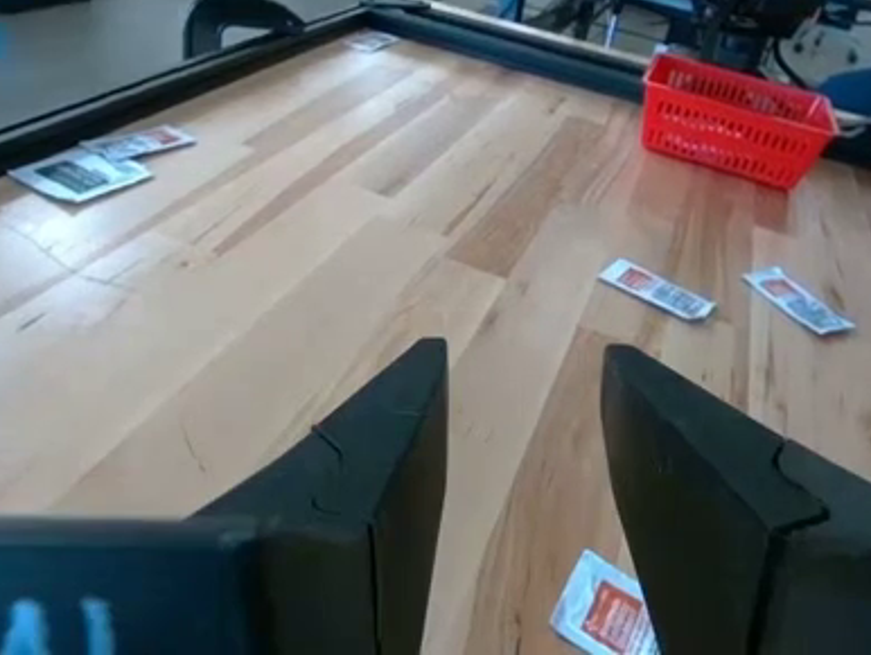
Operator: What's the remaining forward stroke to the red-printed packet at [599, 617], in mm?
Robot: 88 millimeters
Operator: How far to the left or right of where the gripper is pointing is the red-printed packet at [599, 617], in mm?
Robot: 31 millimeters right
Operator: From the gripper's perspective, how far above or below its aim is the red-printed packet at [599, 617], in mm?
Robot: 138 millimeters down
